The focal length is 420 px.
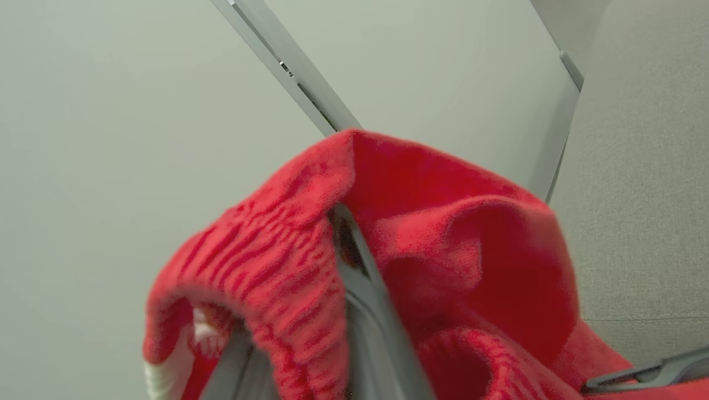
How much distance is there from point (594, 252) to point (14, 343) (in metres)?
0.684

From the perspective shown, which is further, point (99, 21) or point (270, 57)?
point (270, 57)

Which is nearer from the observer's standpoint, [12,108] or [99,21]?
[12,108]

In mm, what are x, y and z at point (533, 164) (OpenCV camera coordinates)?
(473, -95, 1159)

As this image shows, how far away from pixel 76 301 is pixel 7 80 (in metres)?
0.262

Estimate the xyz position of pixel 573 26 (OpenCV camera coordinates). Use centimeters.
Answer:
(111.1, -88.7, 220.2)

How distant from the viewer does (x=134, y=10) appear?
53.3 centimetres

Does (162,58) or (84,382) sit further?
(162,58)

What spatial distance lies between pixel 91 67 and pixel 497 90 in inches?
37.50

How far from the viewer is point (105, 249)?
0.457 meters

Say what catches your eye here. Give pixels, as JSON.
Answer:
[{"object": "gathered elastic waistband", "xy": [280, 283]}]

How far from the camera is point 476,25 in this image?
112.3 cm

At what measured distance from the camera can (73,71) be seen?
18.25 inches

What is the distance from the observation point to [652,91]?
0.728 m

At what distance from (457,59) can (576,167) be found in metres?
0.440

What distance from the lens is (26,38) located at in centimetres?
43.2

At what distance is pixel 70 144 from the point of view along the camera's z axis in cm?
44.8

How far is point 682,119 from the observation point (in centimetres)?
62.9
